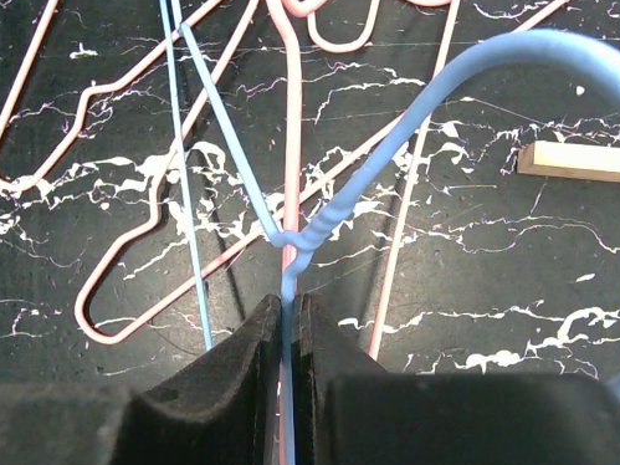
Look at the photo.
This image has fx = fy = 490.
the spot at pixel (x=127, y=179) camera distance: 28.1 cm
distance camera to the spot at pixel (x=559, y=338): 25.8 cm
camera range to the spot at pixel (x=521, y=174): 26.6 cm
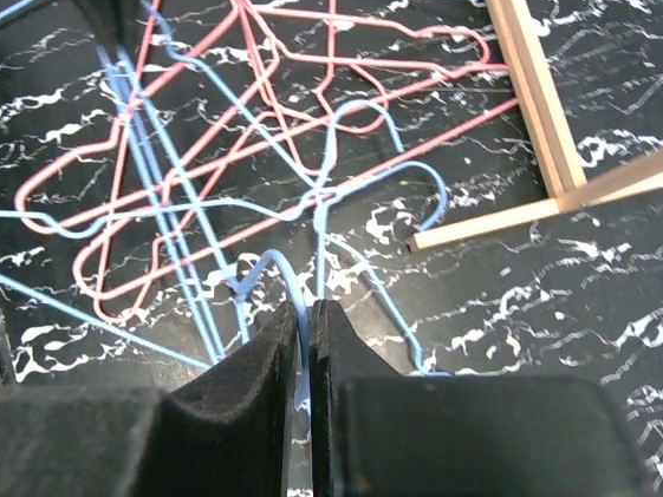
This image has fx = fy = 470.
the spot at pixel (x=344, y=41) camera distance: 42.2 cm
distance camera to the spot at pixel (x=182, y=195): 39.5 cm
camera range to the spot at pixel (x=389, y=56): 42.2 cm
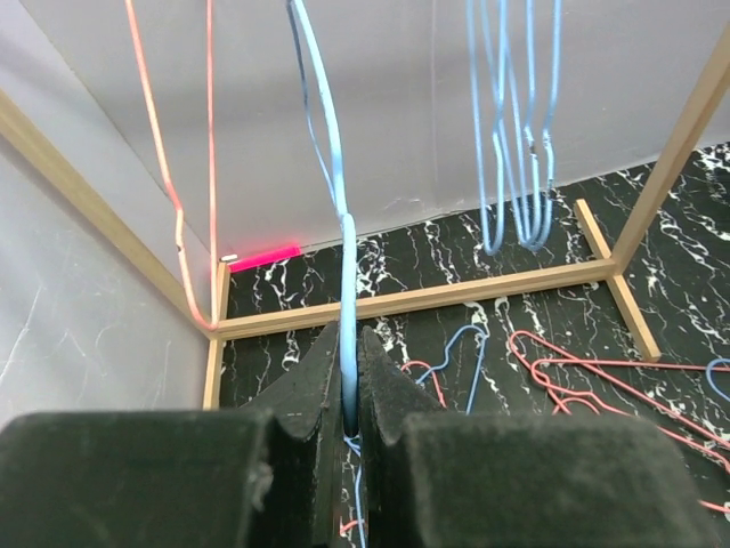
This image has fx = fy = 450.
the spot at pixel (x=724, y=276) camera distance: 61.5 cm
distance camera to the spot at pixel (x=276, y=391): 8.8 cm
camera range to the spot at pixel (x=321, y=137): 62.8 cm
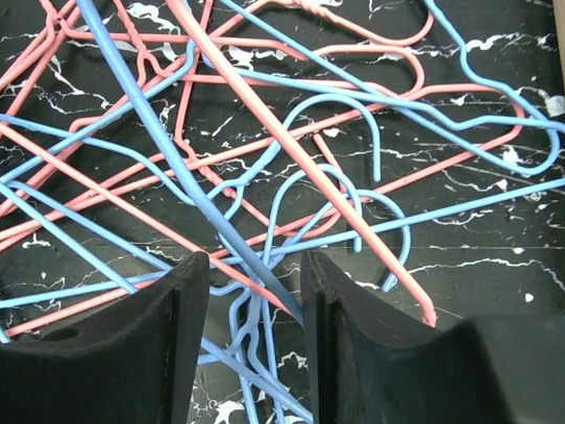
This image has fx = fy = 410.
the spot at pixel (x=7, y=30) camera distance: 26.0 cm
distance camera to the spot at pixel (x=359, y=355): 7.1 cm
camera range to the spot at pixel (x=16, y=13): 26.3 cm
